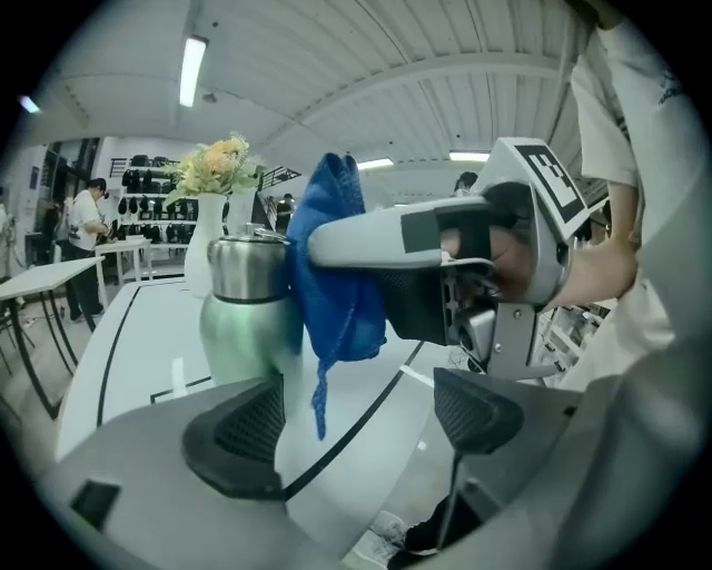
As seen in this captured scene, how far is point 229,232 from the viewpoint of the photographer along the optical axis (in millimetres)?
2548

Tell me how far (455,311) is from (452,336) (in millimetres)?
22

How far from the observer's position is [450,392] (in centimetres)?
5.4

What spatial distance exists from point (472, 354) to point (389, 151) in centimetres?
351.5

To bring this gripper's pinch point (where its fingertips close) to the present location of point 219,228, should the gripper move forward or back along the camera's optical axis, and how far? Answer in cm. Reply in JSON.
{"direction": "forward", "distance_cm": 15.5}

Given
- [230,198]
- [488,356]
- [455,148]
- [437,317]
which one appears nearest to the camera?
[488,356]

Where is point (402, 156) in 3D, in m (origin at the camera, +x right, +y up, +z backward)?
(0.807, 2.443, -2.574)

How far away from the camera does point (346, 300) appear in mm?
113

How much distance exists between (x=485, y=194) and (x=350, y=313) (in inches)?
4.57

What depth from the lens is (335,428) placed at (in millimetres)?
115

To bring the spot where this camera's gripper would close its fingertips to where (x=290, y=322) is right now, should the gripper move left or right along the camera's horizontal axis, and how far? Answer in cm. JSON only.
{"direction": "left", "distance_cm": 5.6}

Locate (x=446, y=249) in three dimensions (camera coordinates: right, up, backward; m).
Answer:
(0.055, 0.024, -0.096)

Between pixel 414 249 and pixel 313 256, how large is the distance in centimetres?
6.6

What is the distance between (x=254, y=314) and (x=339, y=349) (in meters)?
0.060

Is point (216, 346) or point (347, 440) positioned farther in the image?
point (347, 440)

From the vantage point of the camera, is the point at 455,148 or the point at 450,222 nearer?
the point at 450,222

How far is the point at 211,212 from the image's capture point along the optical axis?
0.779 feet

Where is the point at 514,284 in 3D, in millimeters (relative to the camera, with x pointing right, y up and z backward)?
(113, 3, -96)

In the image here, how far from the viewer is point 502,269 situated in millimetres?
98

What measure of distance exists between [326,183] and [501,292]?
15.3 cm

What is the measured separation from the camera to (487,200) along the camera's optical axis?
8.3cm

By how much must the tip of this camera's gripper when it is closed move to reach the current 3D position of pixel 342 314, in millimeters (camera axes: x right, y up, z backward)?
(-19, 36, -3)

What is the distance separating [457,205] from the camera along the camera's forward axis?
8.7 cm

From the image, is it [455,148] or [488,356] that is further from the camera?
[455,148]

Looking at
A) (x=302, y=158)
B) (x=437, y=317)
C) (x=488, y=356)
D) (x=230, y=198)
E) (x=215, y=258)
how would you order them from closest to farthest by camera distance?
(x=215, y=258) → (x=488, y=356) → (x=437, y=317) → (x=230, y=198) → (x=302, y=158)

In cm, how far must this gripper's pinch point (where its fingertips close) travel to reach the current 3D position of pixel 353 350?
1.6

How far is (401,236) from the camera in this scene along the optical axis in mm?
95
